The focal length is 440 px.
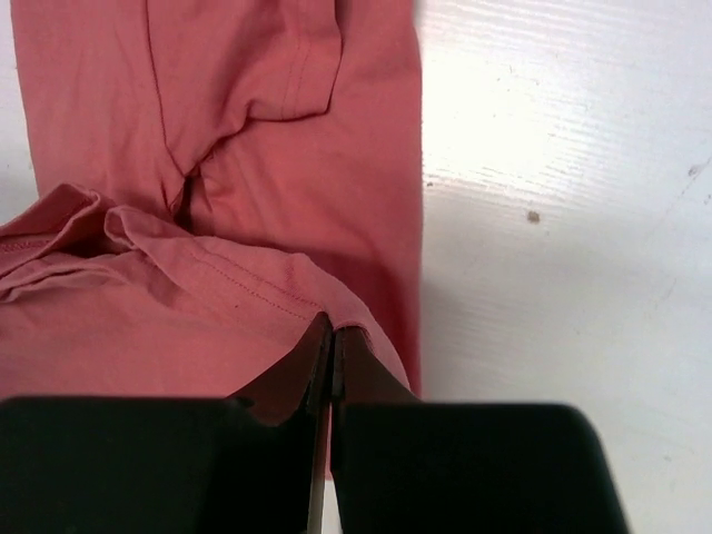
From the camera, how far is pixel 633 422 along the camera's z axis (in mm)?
230

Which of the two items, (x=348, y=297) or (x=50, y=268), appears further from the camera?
(x=50, y=268)

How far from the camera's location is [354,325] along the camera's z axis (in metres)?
0.13

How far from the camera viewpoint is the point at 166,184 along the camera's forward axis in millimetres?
243

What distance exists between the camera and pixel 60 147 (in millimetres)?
260

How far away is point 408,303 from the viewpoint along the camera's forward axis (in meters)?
0.23

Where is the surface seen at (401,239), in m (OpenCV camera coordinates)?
(0.023, -0.018, 0.229)

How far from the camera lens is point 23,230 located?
8.69 inches

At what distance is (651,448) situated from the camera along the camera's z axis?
23.1 cm

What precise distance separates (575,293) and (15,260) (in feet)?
0.94

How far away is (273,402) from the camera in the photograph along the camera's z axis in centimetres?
7.4

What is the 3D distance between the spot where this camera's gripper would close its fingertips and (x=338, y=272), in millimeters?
88

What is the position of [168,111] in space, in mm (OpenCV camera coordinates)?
(-100, -87, 231)

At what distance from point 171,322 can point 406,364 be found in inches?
5.07

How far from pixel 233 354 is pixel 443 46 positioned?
19.0 cm

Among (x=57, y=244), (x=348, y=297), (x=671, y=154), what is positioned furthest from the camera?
(x=57, y=244)

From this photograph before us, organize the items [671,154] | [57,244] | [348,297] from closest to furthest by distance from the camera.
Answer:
[348,297], [671,154], [57,244]

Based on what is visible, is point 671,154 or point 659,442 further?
point 659,442

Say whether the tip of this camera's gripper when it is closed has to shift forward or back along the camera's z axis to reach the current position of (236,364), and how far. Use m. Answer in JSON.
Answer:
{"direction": "forward", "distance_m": 0.080}

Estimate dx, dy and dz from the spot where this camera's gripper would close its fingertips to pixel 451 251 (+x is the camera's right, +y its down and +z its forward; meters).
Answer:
(0.057, -0.028, 0.085)

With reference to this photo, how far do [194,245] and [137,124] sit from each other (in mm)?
79

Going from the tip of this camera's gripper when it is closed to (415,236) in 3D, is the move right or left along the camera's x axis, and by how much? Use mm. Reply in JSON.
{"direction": "right", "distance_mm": 37}

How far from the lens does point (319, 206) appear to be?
233 mm

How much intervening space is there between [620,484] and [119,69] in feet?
1.18

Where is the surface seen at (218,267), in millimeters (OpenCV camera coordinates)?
(-68, -3, 213)

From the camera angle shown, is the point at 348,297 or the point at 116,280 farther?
the point at 116,280

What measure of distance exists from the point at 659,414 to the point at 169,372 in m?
0.27
